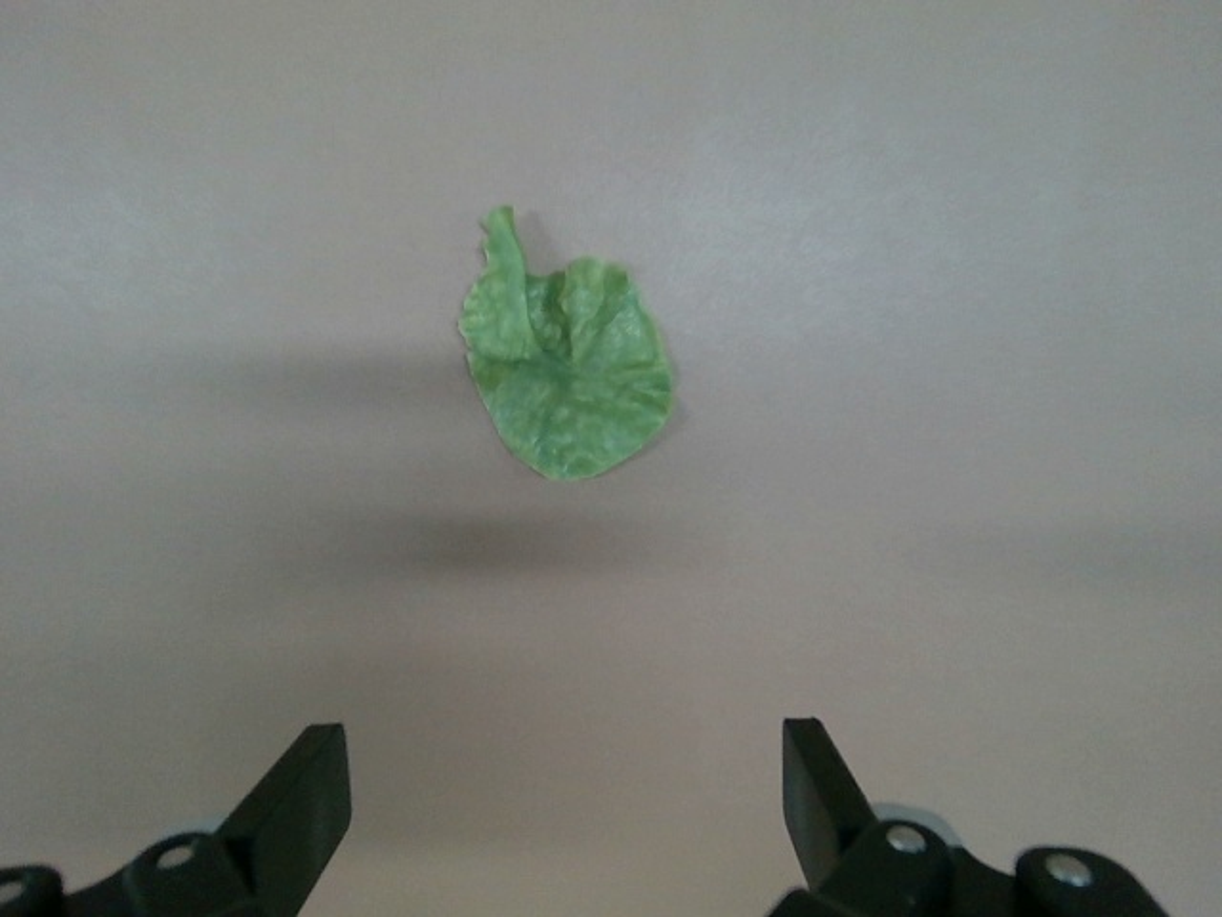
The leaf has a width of 9.7 centimeters.
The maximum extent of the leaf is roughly 14.7 centimeters.
